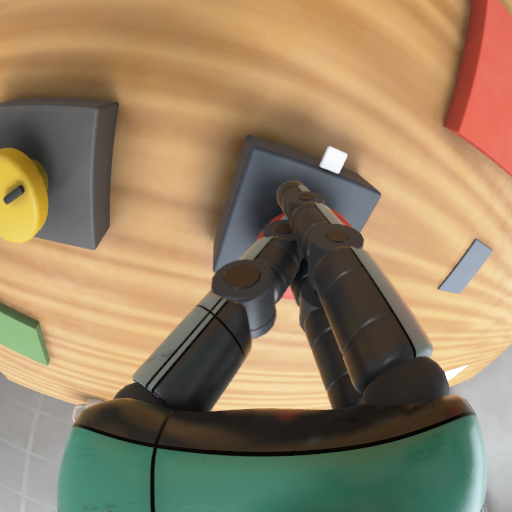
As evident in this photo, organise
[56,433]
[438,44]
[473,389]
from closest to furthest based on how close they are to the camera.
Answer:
[438,44] < [56,433] < [473,389]

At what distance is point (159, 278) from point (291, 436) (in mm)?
261

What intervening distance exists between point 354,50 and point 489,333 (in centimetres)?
103.1

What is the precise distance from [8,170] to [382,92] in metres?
0.283

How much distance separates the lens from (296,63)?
14.8 centimetres

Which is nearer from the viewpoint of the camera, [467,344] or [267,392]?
[267,392]

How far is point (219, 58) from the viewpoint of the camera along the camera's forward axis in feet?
0.462

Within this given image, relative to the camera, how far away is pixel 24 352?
32.5 centimetres

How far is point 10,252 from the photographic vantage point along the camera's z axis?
0.211 meters

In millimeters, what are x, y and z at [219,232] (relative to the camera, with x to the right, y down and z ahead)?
(-31, -20, 210)

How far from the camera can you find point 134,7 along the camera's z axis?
0.101m

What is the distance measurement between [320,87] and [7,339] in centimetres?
63.1

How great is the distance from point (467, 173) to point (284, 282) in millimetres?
298

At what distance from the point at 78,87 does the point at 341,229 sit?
0.715ft

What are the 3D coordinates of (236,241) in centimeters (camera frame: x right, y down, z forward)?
(-1.5, -1.1, 19.0)

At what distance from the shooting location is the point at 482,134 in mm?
160

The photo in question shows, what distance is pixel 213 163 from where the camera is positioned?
193 millimetres

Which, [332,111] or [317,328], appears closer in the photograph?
[317,328]

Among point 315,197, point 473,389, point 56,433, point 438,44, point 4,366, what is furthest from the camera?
point 473,389

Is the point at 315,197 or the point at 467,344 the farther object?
the point at 467,344

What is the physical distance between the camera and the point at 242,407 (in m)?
0.566

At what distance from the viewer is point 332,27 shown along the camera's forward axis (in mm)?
128

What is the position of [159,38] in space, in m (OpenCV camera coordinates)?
(-0.070, -0.158, 0.123)
